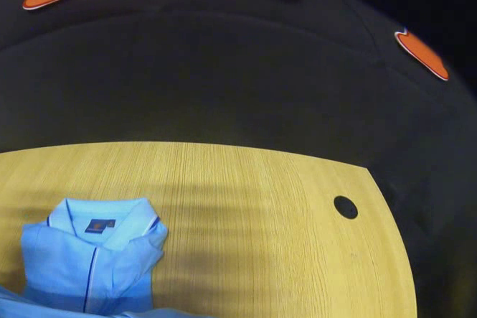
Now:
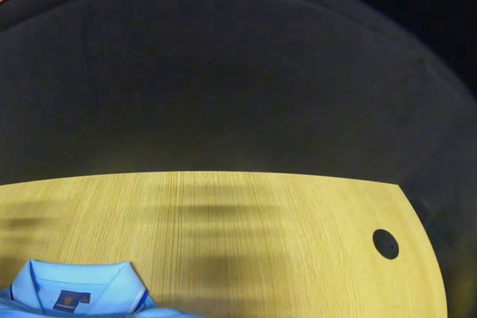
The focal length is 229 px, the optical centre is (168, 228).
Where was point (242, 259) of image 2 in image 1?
[227, 201]
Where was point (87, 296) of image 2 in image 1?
[112, 221]
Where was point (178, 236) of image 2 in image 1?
[181, 185]
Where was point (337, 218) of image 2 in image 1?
[305, 183]
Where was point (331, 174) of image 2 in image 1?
[306, 153]
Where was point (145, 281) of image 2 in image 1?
[157, 212]
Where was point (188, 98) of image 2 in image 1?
[195, 89]
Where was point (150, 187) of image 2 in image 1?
[161, 152]
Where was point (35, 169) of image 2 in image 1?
[66, 135]
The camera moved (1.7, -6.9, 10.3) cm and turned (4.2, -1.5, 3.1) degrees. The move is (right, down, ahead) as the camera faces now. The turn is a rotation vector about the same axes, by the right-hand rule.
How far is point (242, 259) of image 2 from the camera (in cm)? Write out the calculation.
Match in image 1: (227, 201)
Lens distortion: too large to triangulate
Estimated depth ≈ 25.4 cm
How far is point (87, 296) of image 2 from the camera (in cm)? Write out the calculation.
Match in image 1: (112, 221)
Lens distortion: too large to triangulate
Estimated depth ≈ 23.7 cm
